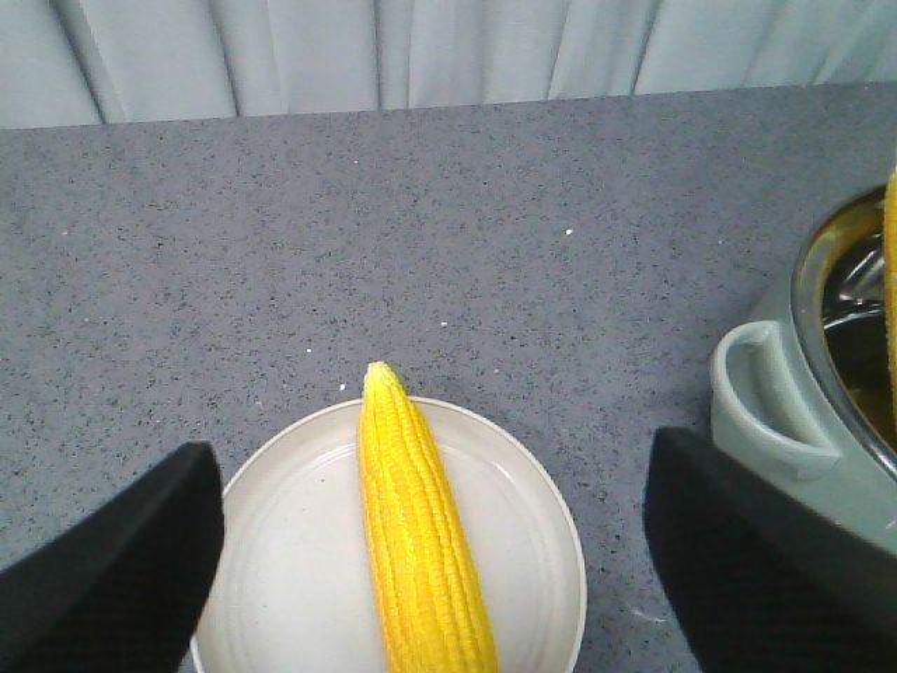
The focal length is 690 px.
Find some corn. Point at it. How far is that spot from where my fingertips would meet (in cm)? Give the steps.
Where the fingertips would meet: pixel (434, 479), depth: about 12.0 cm
Corn: pixel (435, 620), depth: about 30.9 cm
Ahead = object depth - fingertip depth = 30.9 - 12.0 = 18.9 cm
Right of the fingertips: about 0.1 cm
Down from the fingertips: about 10.9 cm
Straight-line distance = sqrt(ahead^2 + right^2 + down^2) = sqrt(18.9^2 + 0.1^2 + 10.9^2) = 21.8 cm
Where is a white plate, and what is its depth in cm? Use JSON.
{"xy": [290, 599], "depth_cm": 35.5}
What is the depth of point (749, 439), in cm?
29.9
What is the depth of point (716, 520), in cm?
9.6
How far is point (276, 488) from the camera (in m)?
0.386
